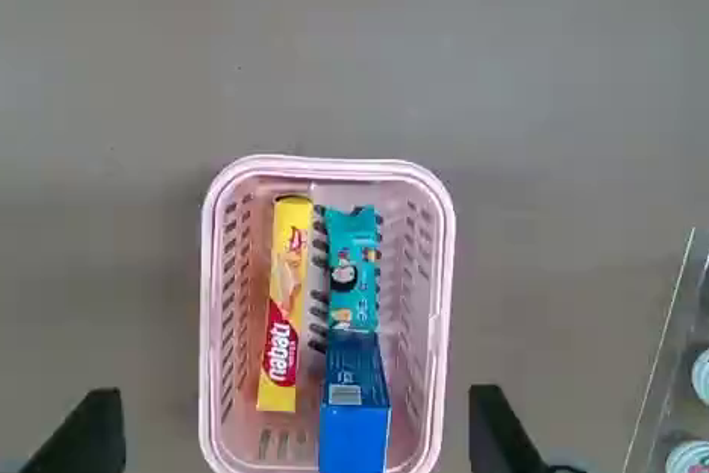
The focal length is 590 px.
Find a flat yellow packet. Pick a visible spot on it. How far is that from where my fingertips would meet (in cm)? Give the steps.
Where the fingertips would meet: at (301, 388), depth ≈ 15.6 cm
Flat yellow packet: at (287, 325), depth ≈ 52.5 cm
Forward = object depth - fingertip depth = 52.5 - 15.6 = 36.9 cm
Right of the fingertips ≈ -3.3 cm
Down from the fingertips ≈ 7.2 cm
Distance = √(forward² + right² + down²) = √(36.9² + (-3.3)² + 7.2²) = 37.7 cm
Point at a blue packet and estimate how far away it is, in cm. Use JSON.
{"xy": [355, 428], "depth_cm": 45.4}
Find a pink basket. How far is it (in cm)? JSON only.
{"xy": [326, 325], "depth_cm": 62.5}
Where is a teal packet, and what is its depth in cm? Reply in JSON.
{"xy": [349, 272], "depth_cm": 58.1}
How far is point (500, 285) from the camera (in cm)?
62.1
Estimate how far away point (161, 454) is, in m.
0.637
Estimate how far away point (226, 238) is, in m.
0.492
